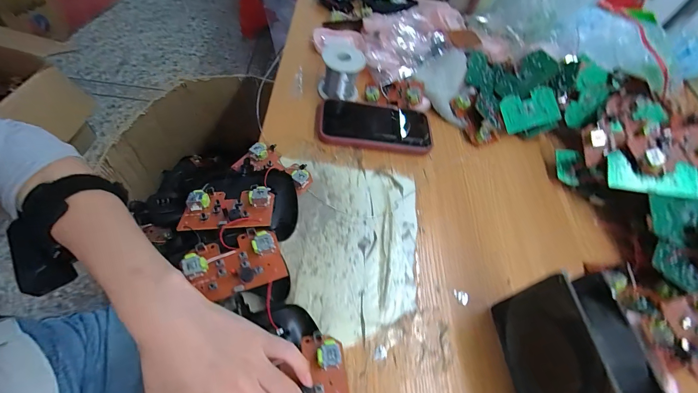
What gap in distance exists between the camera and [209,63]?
1587 mm

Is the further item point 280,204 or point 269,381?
point 280,204

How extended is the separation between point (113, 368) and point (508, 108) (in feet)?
2.04

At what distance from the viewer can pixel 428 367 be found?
1.024 ft

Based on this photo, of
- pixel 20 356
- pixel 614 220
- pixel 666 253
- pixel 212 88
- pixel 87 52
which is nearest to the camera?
pixel 20 356

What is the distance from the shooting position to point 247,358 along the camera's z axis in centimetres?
23.4

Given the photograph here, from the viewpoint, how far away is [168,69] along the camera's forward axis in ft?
4.88

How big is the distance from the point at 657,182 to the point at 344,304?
1.384ft

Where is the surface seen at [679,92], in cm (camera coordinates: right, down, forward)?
(65.0, -20.5, 62.5)

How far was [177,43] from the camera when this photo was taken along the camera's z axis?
1.60m

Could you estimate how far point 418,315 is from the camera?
13.26 inches

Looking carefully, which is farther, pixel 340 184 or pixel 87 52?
pixel 87 52

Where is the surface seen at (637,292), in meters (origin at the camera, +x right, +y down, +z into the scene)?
(0.340, 0.113, 0.375)

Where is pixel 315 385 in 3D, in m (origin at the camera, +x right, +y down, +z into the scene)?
(-0.027, 0.154, 0.259)

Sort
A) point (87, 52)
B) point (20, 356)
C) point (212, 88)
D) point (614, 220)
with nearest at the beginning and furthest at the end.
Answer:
1. point (20, 356)
2. point (614, 220)
3. point (212, 88)
4. point (87, 52)

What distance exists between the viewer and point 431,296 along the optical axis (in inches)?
13.81

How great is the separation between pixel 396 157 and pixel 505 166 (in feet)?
0.57

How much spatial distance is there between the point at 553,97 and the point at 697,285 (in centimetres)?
30.8

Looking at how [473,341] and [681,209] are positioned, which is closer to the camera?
[473,341]

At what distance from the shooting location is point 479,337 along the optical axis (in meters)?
0.34

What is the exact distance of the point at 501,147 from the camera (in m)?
0.50

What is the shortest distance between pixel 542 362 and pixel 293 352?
225mm

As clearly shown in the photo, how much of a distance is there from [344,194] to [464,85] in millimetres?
299
